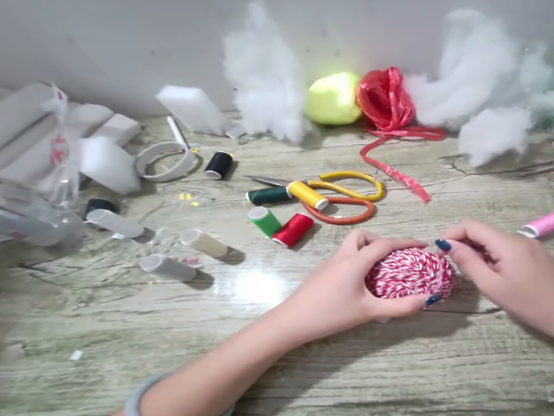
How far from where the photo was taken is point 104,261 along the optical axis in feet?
1.297

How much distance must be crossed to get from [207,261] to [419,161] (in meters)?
0.325

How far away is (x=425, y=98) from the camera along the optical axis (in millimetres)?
376

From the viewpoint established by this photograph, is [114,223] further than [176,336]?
Yes

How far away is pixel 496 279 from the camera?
5.50 inches

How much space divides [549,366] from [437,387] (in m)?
0.101

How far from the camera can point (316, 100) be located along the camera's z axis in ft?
1.456

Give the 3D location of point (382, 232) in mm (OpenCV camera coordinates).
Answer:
(119, 35, 293)

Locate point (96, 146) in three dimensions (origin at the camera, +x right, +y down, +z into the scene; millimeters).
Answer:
(-221, -99, 474)

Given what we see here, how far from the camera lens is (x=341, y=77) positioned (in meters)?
0.433

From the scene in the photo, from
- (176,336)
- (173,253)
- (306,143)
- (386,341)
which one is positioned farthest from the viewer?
(306,143)

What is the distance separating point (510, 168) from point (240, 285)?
1.292ft

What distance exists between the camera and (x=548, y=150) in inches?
11.96

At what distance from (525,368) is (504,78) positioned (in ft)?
1.422

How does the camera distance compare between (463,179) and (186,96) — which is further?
(186,96)

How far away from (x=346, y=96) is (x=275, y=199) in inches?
9.03

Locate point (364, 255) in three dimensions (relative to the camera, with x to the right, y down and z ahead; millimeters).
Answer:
(68, 49, 203)

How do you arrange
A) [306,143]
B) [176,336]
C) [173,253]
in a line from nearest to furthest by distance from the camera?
[176,336] → [173,253] → [306,143]

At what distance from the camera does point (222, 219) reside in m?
0.384

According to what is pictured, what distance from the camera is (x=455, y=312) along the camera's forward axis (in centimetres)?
20.0

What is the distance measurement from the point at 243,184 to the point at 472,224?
32.1cm

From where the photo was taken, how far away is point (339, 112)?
16.65 inches

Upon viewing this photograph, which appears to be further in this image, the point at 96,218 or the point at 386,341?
the point at 96,218
